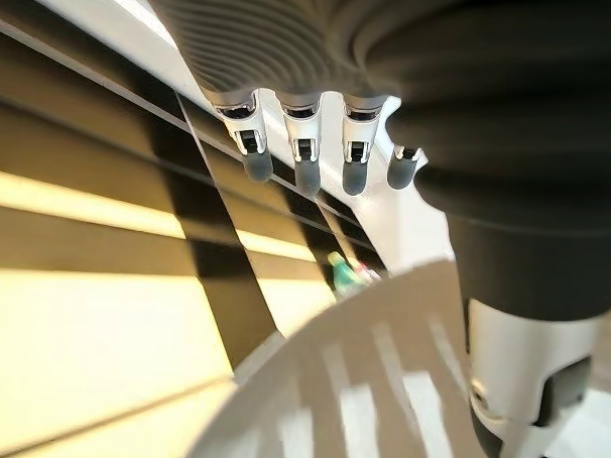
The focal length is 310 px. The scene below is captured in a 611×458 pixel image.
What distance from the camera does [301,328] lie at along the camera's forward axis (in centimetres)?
14.5

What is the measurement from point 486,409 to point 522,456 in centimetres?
1.7

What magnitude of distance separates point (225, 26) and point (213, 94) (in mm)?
35

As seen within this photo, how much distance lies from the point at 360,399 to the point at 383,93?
129 mm

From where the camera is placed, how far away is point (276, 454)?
0.408ft

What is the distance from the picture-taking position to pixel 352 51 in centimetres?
6.5

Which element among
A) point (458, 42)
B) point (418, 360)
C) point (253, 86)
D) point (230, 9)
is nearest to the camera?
point (458, 42)

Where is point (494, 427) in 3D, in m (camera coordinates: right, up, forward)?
(0.047, -0.049, 0.073)

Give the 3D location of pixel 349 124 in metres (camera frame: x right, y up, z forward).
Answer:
(0.022, 0.052, 0.161)

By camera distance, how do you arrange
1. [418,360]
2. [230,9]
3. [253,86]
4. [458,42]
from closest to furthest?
[458,42] → [230,9] → [253,86] → [418,360]

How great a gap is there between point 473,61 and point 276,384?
13.2cm

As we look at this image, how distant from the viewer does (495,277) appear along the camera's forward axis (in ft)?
0.199

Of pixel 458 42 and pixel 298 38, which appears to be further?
pixel 298 38

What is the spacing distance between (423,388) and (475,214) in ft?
0.374

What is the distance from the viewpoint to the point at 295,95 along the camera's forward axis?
3.99 inches

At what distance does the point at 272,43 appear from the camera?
79 mm

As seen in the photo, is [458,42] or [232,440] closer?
[458,42]

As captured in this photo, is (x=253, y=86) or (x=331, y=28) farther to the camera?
(x=253, y=86)

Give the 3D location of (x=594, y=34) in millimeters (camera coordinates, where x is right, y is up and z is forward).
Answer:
(38, 25, 41)

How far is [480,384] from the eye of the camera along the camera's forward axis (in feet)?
0.239

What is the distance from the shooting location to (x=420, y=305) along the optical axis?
0.147 metres

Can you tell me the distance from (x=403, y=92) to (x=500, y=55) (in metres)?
0.018

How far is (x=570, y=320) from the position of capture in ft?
0.184
